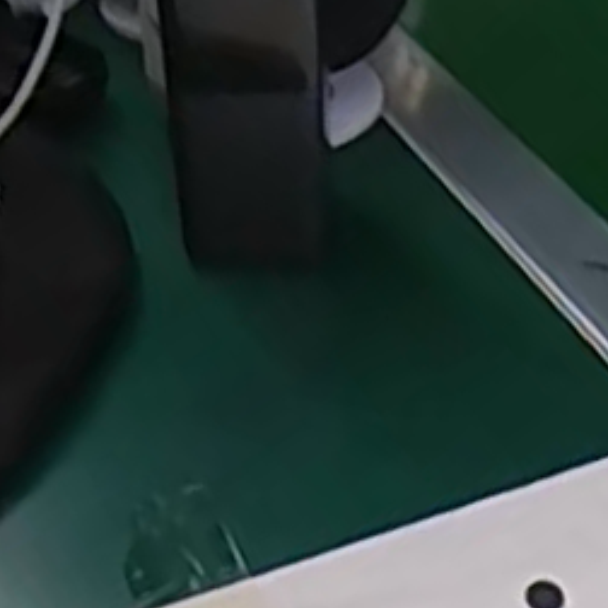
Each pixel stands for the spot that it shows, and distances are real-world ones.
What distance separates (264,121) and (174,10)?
51 mm

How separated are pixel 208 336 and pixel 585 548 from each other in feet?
0.49

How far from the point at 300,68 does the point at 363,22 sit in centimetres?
10.9

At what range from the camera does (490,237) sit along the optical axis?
551mm

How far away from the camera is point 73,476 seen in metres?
0.44

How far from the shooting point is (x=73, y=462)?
446 mm

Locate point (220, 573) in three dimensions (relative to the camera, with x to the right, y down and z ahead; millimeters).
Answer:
(-25, 79, 422)

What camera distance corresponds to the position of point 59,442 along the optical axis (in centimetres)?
45.6

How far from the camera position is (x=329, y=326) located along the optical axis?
1.688ft

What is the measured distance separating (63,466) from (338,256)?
0.15 m

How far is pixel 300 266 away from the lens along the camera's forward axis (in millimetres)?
535

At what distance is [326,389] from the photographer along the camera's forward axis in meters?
0.49

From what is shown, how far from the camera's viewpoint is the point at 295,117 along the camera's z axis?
496 mm

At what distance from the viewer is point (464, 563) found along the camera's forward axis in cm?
42.2

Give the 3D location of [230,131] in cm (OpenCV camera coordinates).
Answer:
(-2.6, -6.0, 49.5)

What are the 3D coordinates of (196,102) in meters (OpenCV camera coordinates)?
(-0.037, -0.069, 0.491)
